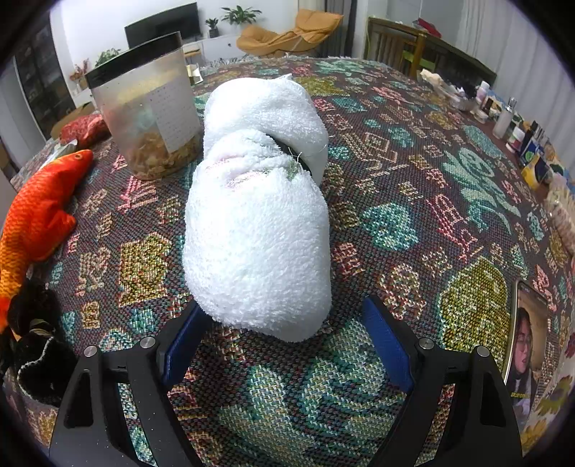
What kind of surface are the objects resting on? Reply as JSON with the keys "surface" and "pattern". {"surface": "table covered with a dark cloth", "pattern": "multicoloured floral or paisley"}
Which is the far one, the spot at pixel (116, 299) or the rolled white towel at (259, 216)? spot at pixel (116, 299)
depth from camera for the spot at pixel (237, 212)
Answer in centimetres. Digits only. 7.0
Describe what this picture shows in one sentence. Two black gripper fingers reach toward a white fluffy bundle on a cluttered table, with a container, an orange item and a black item off to the left.
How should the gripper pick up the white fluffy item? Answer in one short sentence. Close the fingers gently around its sides, since it is soft and will squash.
